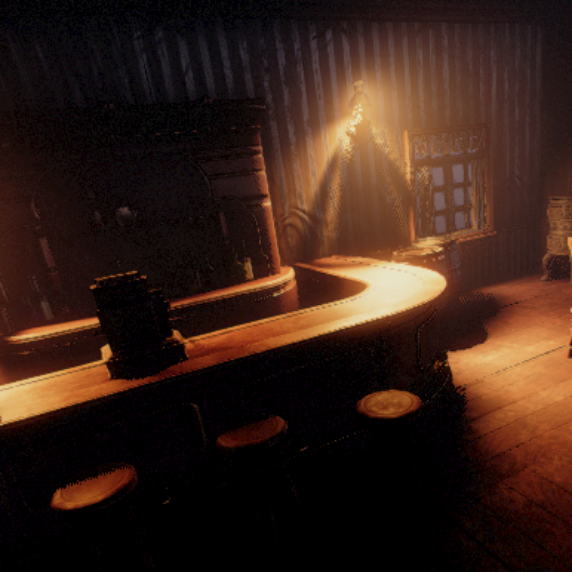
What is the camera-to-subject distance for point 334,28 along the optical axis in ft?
20.2

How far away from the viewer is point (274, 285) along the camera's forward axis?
5440 millimetres

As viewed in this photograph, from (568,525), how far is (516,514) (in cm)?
28

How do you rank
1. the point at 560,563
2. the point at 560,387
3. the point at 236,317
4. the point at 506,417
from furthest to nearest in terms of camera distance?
the point at 236,317 > the point at 560,387 > the point at 506,417 > the point at 560,563

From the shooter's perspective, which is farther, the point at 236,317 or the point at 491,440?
the point at 236,317

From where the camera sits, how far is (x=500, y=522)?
250cm

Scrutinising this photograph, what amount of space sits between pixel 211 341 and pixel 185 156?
2493 millimetres

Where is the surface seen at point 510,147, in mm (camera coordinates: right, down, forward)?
(3557, -2144, 7472)

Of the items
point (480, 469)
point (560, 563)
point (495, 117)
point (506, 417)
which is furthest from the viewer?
point (495, 117)

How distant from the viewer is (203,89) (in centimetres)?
570

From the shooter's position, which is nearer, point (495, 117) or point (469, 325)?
point (469, 325)

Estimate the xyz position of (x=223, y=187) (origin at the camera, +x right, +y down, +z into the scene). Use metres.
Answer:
(-0.66, -1.04, 5.50)

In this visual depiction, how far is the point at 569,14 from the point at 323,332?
6.71 m

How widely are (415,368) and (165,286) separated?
3178mm

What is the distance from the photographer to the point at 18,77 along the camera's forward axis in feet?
16.7

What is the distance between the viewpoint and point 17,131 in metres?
4.72

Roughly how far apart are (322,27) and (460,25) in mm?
2139

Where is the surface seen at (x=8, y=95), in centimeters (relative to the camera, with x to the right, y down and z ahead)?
(-258, -174, 507)

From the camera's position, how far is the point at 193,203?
5744mm

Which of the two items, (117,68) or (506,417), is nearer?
(506,417)

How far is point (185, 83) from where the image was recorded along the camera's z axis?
563 centimetres

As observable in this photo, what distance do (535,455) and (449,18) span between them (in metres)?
5.94

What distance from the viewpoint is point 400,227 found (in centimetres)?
691
